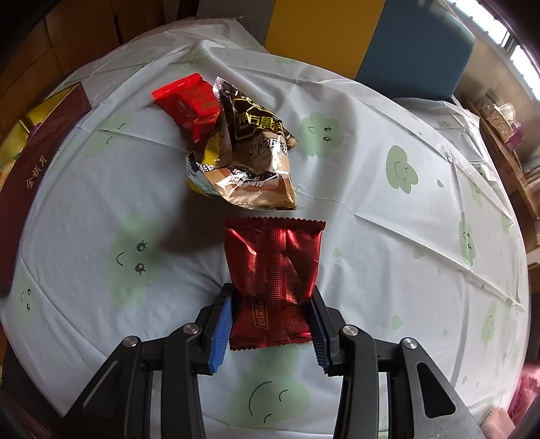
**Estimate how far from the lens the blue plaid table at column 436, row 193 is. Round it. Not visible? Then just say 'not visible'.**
not visible

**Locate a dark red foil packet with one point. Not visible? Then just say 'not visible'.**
column 273, row 274

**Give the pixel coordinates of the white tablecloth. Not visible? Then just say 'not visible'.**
column 388, row 236

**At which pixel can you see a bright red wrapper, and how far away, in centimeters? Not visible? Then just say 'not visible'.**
column 189, row 101, 15 centimetres

